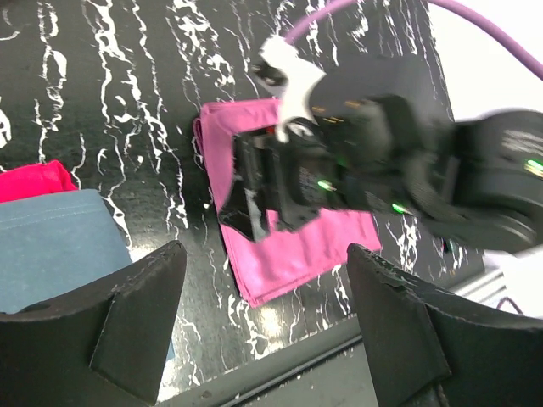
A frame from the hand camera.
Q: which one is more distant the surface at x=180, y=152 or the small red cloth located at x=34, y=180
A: the surface at x=180, y=152
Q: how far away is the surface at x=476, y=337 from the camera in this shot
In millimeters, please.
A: 58 millimeters
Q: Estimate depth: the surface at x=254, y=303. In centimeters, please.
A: 41.0 centimeters
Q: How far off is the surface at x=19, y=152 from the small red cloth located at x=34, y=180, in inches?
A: 2.2 inches
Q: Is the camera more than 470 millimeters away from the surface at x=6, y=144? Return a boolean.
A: false
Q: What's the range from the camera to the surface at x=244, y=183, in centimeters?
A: 29.1 centimeters
